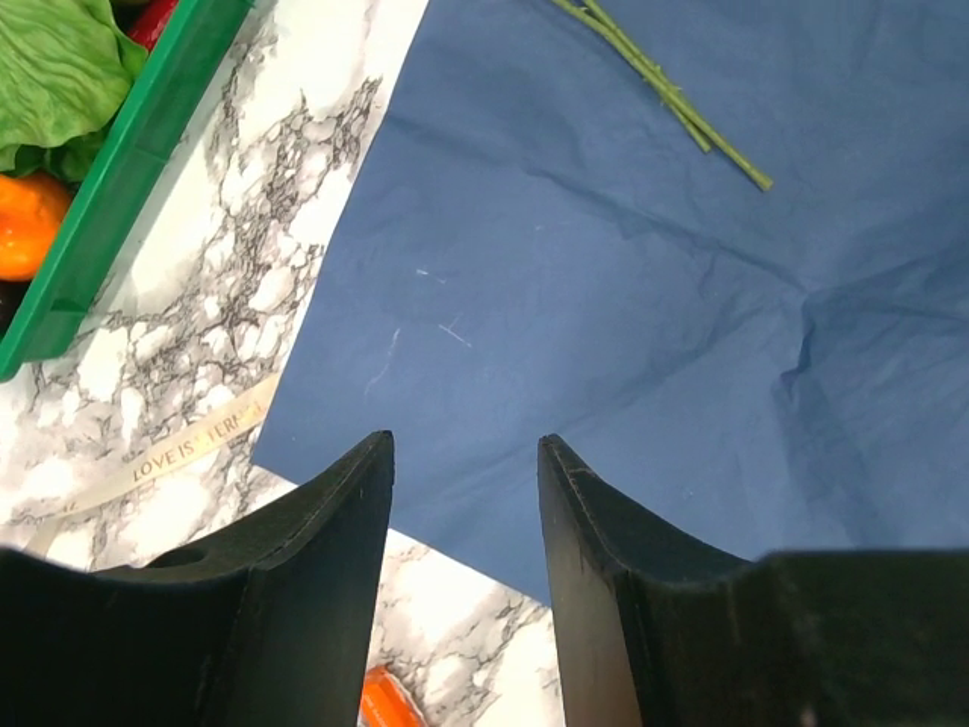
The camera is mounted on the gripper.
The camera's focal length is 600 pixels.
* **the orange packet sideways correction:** Left: 6 cm.
